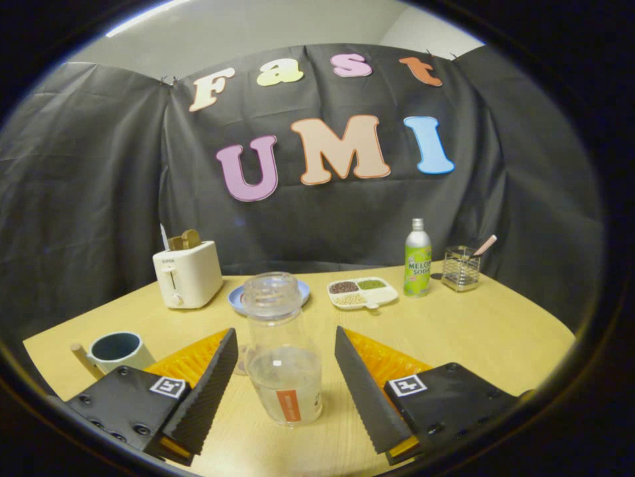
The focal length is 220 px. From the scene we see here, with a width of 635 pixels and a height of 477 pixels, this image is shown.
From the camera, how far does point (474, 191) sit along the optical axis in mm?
677

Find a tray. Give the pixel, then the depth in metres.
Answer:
[363, 292], 0.466 metres

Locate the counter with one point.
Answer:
(479, 331)

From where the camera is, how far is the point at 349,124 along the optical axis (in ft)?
2.504

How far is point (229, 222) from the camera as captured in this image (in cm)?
88.3

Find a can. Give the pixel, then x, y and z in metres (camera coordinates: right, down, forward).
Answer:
[417,258], at (0.213, 0.046, 0.423)

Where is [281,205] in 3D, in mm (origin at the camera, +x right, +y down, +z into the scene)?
(-140, -152, 838)

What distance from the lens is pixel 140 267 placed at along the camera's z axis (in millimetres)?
719

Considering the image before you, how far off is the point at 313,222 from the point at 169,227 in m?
0.728

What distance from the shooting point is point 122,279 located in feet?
1.969

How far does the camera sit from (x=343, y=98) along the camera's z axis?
757 millimetres

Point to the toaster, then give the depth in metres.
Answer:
(186, 273), 0.433 metres

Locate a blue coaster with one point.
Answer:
(236, 298)

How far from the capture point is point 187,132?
0.858 m

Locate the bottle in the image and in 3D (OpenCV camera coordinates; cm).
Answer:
(282, 351), at (-2.1, 8.4, 12.2)

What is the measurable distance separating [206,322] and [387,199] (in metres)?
0.734

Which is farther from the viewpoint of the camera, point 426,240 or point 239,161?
point 239,161

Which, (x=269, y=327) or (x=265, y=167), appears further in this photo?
(x=265, y=167)

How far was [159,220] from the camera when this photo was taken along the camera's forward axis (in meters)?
0.873

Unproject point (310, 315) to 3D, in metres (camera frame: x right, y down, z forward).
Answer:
(-0.011, 0.173, 0.406)

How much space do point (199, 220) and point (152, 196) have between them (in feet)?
1.023

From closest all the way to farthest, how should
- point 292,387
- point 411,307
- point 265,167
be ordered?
point 292,387
point 411,307
point 265,167

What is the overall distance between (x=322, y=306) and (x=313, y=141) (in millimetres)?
699
